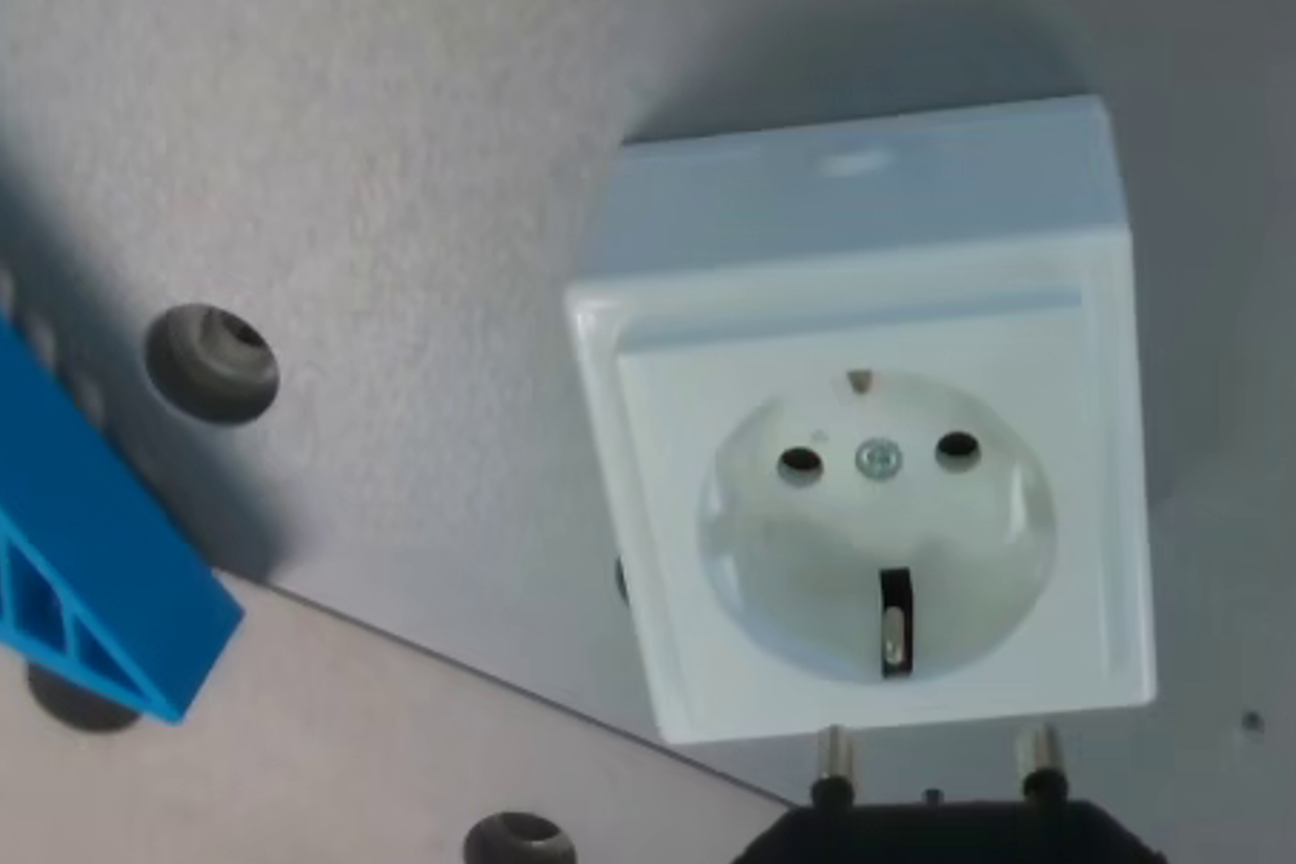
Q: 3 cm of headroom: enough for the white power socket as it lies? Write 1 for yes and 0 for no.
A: 0
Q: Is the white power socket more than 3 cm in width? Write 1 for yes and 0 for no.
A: 1
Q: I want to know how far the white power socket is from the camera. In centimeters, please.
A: 20.2
